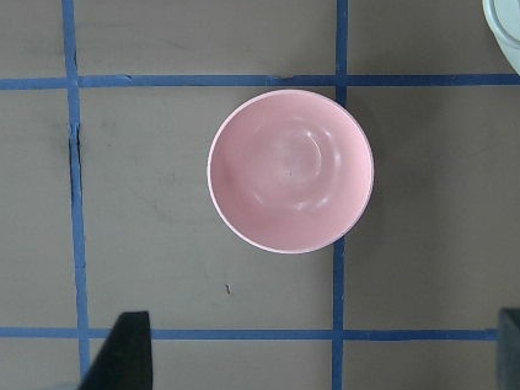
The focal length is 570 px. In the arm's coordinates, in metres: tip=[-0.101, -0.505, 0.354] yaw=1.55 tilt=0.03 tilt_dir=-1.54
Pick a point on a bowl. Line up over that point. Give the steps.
Bowl: pixel (290, 163)
Where the gripper would land: (301, 142)
Gap right in the image ≈ -0.010 m
Gap up in the image ≈ -0.019 m
Image right, in the arm's axes = (cos(yaw), sin(yaw)) = (cos(1.55), sin(1.55)) = (0.021, 1.000)
Image up, in the arm's axes = (-sin(yaw), cos(yaw)) = (-1.000, 0.021)
Move = gap right × image right + gap up × image up = -0.010 × (0.021, 1.000) + (-0.019) × (-1.000, 0.021) = (0.019, -0.010) m
Target = tip + move = (-0.101, -0.505) + (0.019, -0.010) = (-0.082, -0.515) m
Distance to move = √(0.019² + (-0.010)²) = 0.021 m
Already lined up (within 0.02 m)? 0.021 ≥ 0.02, so no
